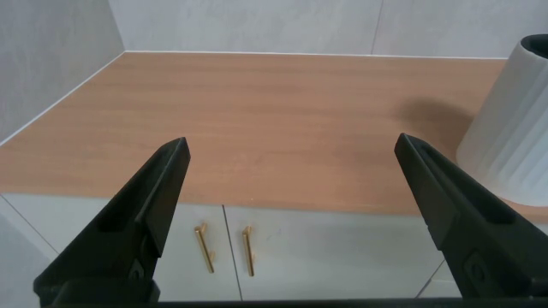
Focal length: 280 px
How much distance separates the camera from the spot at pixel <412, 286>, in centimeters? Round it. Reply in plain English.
The range from the camera to the spot at pixel <412, 286> is 59 centimeters.

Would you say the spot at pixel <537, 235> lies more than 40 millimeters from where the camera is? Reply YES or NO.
YES.

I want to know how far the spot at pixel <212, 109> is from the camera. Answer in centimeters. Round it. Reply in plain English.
Relative to the camera, the spot at pixel <212, 109> sits at a depth of 61 centimeters.

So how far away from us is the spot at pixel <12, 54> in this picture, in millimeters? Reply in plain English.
The distance between the lens and the spot at pixel <12, 54> is 554 millimeters.

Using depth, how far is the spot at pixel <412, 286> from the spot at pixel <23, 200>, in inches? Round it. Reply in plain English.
Measured in 3D, the distance from the spot at pixel <412, 286> to the spot at pixel <23, 200> is 30 inches.

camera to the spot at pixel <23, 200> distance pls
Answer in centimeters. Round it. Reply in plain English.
From the lens, the spot at pixel <23, 200> is about 46 centimeters away.

